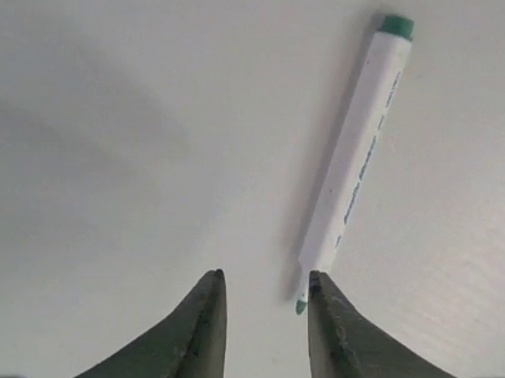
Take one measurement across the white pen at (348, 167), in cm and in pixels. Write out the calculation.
Physical size ≈ 11.0 cm
Edges: (299, 312), (400, 16)
Apparent size = √((400 - 299)² + (312 - 16)²) = 313 px
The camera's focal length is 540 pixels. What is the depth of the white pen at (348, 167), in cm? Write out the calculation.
Depth = focal length · physical size / apparent size = 540 · 11.0 / 313 = 19.0 cm
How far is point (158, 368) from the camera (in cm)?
8.2
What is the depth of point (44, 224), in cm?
20.2
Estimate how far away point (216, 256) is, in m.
0.204
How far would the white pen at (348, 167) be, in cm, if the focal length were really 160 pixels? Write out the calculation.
Depth = focal length · physical size / apparent size = 160 · 11.0 / 313 = 5.6 cm
